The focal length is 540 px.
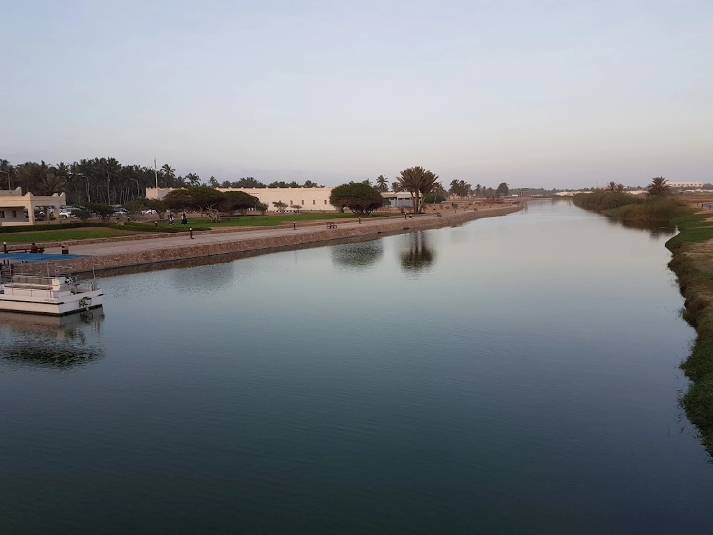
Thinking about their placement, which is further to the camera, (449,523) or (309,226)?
(309,226)

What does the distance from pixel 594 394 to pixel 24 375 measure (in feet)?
63.3

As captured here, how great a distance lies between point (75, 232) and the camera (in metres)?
55.4

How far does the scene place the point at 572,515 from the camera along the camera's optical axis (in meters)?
10.5

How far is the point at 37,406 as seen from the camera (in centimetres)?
1628

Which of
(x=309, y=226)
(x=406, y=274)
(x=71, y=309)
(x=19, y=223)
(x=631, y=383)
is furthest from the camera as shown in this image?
(x=309, y=226)

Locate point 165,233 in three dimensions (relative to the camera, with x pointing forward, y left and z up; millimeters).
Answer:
(59156, 20903, 3777)

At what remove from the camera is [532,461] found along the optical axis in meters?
12.6

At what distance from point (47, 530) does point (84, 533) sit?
0.78 m

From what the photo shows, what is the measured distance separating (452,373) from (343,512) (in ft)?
28.5

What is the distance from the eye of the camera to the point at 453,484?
11.7m

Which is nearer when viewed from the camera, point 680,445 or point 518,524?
point 518,524

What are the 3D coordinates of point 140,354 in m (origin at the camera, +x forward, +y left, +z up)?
(21.41, 8.59, -3.44)

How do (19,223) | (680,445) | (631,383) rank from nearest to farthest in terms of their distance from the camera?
1. (680,445)
2. (631,383)
3. (19,223)

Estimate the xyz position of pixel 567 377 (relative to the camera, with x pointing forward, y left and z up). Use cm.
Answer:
(1823, -715, -371)

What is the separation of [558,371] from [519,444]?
621cm

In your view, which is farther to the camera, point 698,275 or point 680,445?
point 698,275

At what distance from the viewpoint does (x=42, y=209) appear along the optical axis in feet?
247

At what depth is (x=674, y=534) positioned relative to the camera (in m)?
9.95

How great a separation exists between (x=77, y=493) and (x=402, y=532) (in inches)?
273

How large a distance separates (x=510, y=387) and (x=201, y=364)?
434 inches

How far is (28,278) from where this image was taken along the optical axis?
29.2 metres

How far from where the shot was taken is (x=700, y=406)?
589 inches
